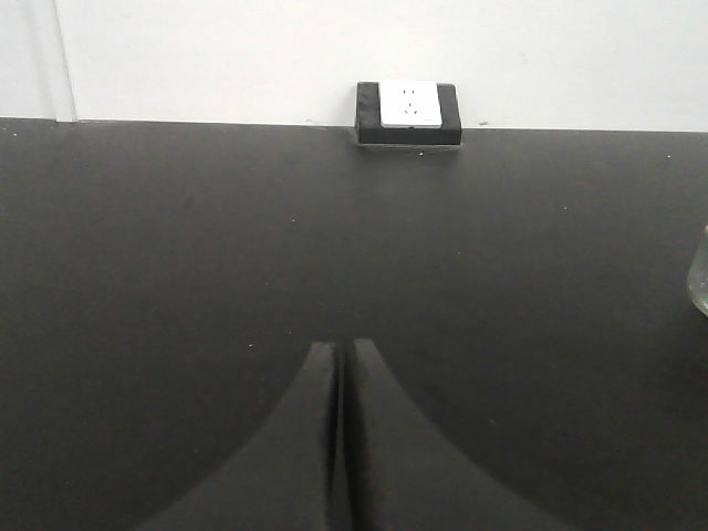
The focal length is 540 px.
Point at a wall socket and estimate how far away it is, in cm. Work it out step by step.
Location: (409, 102)
Opposite edges: (381, 103), (439, 103)
Apparent size = 439 - 381 = 58 px
Physical size ≈ 8.5 cm
Depth = focal length × physical size / apparent size = 540 × 8.5 / 58 = 79.1 cm
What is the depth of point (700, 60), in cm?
82.5
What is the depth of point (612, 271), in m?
0.478
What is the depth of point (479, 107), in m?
0.847
